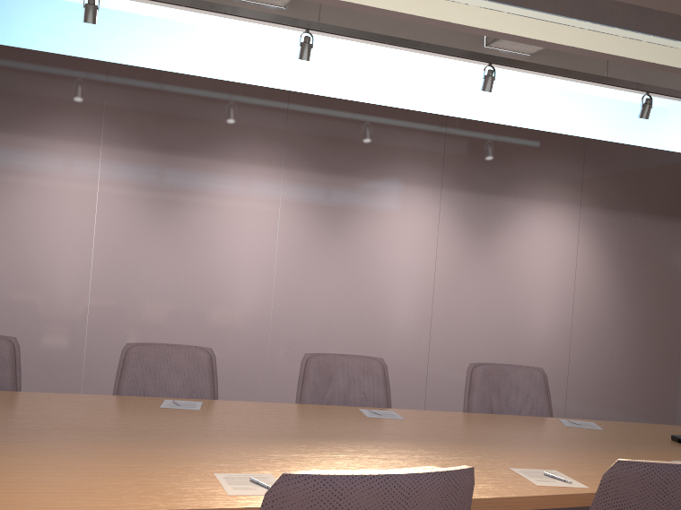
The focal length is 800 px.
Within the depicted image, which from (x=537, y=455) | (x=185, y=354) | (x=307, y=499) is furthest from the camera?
(x=185, y=354)

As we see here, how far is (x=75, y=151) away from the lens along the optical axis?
6429 millimetres

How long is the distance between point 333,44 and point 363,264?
2.11 meters

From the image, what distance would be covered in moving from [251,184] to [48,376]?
2.33 metres

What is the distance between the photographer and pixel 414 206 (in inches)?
294

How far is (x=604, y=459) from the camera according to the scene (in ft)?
9.71

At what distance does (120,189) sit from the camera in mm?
6546

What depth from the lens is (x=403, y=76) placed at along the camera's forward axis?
7811 mm

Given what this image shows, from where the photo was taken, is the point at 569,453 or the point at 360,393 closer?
the point at 569,453

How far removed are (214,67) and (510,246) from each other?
3.28 meters

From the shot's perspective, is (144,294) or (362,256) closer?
(144,294)

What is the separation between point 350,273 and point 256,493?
5222 mm

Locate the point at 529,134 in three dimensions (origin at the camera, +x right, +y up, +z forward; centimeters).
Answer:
(185, 117, 791)

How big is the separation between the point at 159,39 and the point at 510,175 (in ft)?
11.5

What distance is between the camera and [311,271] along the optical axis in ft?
23.3

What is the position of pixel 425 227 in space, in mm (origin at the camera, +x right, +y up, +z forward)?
(796, 259, 7500)

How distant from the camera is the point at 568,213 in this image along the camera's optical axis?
804cm

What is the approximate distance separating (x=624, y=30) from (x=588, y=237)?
200 inches

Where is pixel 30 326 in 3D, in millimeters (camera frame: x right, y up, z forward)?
(-2490, -575, 6277)

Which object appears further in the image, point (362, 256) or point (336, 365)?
point (362, 256)

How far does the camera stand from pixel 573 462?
9.37 ft

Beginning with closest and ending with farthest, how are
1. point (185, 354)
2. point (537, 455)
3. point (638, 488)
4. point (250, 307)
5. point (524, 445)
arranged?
point (638, 488), point (537, 455), point (524, 445), point (185, 354), point (250, 307)

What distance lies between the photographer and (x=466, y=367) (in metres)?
7.62
